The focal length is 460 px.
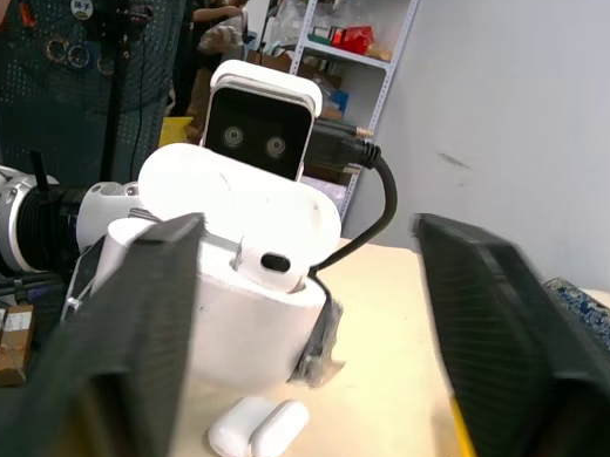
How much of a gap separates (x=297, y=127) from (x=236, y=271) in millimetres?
75

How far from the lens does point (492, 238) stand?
0.266 feet

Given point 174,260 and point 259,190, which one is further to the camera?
point 259,190

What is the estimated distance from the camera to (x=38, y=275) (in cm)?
30.3

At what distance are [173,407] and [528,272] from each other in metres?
0.06

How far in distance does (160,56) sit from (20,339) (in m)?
0.76

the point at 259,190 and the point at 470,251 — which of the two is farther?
the point at 259,190

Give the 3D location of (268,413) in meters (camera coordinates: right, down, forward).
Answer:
(-0.027, 0.133, 0.337)

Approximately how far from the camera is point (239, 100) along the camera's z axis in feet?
0.60

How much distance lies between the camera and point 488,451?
0.08 meters

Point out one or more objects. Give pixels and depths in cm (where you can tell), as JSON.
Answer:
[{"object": "earbud", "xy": [275, 261]}, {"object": "case", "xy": [244, 281], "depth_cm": 12.8}]

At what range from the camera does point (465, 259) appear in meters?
0.08

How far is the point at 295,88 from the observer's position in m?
0.18

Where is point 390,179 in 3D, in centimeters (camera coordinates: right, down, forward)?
(3.9, -2.2, 21.4)

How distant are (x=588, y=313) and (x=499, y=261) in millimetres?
814

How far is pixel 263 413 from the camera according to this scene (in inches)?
13.31

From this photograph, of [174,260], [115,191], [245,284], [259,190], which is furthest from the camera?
[115,191]

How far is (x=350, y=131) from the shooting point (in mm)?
193
